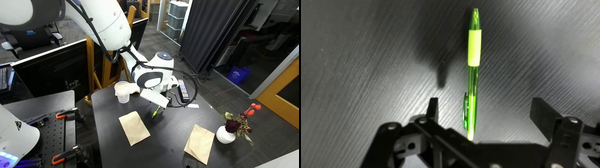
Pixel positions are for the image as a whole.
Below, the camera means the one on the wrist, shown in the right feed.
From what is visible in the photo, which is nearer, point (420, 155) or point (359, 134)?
point (420, 155)

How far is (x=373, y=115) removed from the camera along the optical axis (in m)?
0.192

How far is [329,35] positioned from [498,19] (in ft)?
0.508

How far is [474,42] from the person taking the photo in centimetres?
15.0

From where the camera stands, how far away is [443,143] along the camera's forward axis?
0.285 feet

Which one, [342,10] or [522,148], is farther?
[342,10]

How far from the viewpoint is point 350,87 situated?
0.585ft

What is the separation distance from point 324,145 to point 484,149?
8.60 inches

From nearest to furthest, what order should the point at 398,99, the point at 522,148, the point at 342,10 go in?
the point at 522,148, the point at 342,10, the point at 398,99

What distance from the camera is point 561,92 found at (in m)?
0.179

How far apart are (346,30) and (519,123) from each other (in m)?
0.201

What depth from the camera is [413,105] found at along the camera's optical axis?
186 millimetres

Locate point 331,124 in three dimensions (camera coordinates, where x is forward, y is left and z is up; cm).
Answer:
(19.7, 13.8, -4.6)

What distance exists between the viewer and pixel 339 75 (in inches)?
6.82

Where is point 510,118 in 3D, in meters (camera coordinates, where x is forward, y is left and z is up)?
(0.193, -0.065, -0.038)

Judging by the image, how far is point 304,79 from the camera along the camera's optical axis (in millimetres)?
175

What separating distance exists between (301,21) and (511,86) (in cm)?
20.4

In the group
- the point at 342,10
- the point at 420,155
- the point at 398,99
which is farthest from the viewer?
the point at 398,99

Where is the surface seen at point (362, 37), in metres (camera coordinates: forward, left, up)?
(0.158, 0.082, 0.043)

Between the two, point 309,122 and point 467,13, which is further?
point 309,122

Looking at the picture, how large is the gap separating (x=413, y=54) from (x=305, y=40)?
0.100m

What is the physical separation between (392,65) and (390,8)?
0.172 ft

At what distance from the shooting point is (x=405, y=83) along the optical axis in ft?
0.578
